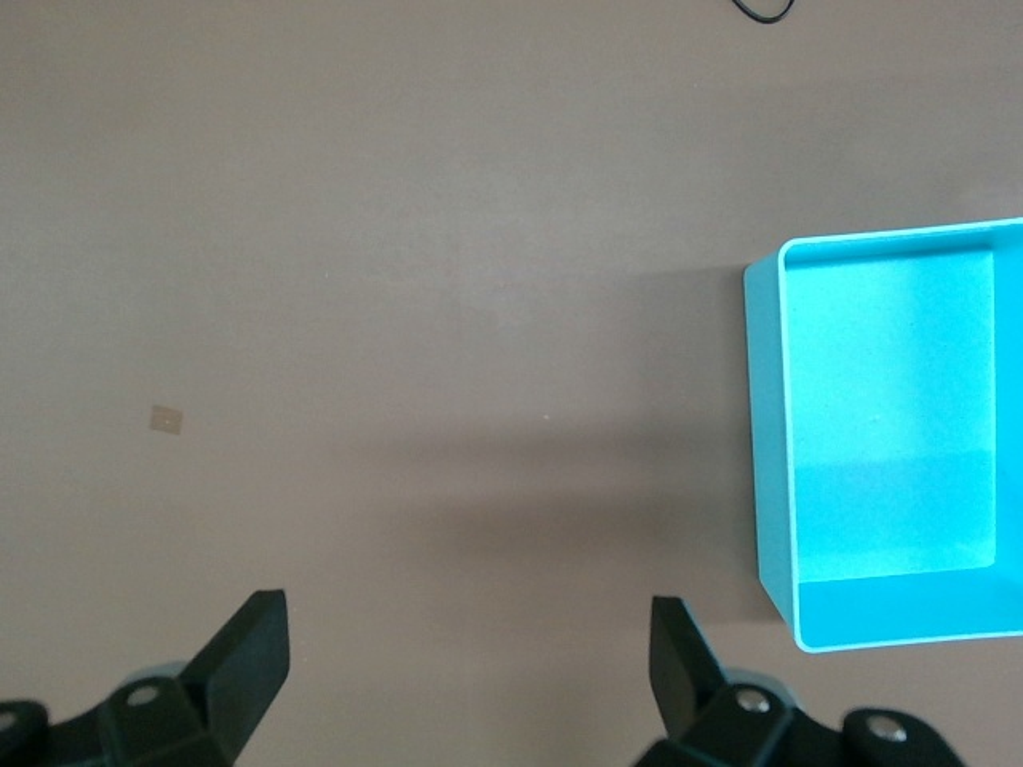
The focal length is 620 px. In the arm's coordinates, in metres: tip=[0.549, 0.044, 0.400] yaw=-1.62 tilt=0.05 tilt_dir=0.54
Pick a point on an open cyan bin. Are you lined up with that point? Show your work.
Open cyan bin: pixel (768, 449)
Where the gripper would land: (512, 419)
Error right in the image ≈ 0.217 m
Error up in the image ≈ -0.023 m
Image right, in the arm's axes = (cos(yaw), sin(yaw)) = (cos(-1.62), sin(-1.62)) = (-0.049, -0.999)
Image up, in the arm's axes = (-sin(yaw), cos(yaw)) = (0.999, -0.049)
Move = error right × image right + error up × image up = 0.217 × (-0.049, -0.999) + (-0.023) × (0.999, -0.049) = (-0.034, -0.216) m
Target = tip + move = (0.549, 0.044) + (-0.034, -0.216) = (0.515, -0.172) m
Distance to move = √((-0.034)² + (-0.216)²) = 0.219 m
Lined up (within 0.02 m)? 0.219 ≥ 0.02, so no
